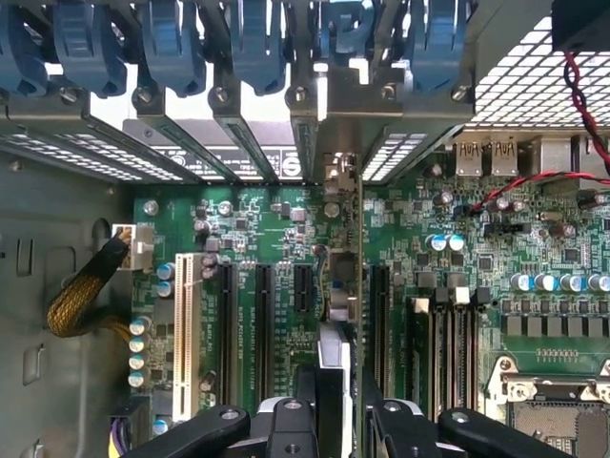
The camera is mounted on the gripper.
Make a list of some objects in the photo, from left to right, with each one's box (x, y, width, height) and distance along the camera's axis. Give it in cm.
- black yellow braided cable: [47, 230, 84, 112]; 14.1 cm
- blue plastic latch: [53, 2, 74, 95]; 8.5 cm
- green motherboard: [132, 177, 478, 279]; 20.2 cm
- blue plastic latch: [142, 0, 64, 97]; 8.4 cm
- blue plastic latch: [231, 0, 55, 95]; 8.5 cm
- blue plastic latch: [320, 0, 56, 60]; 8.7 cm
- blue plastic latch: [404, 0, 63, 92]; 8.2 cm
- red black twisted wire: [470, 52, 140, 161]; 8.9 cm

